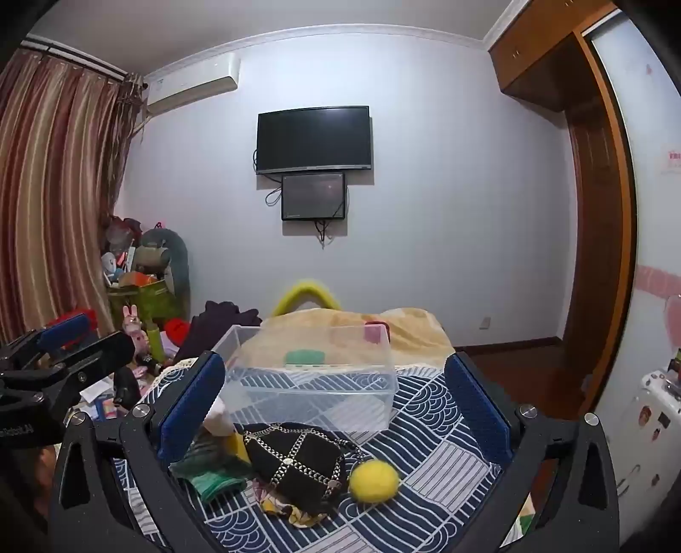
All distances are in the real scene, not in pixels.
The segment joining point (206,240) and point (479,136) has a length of 2.1 m.
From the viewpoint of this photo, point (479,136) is 1.4 m away.
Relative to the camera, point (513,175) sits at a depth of 1.4 m.
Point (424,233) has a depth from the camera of 1.6 m.
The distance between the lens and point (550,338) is 1.7 m.
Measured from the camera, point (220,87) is 1.4 m away.
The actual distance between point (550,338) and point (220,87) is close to 3.3 m.
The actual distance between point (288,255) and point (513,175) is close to 1.7 m.
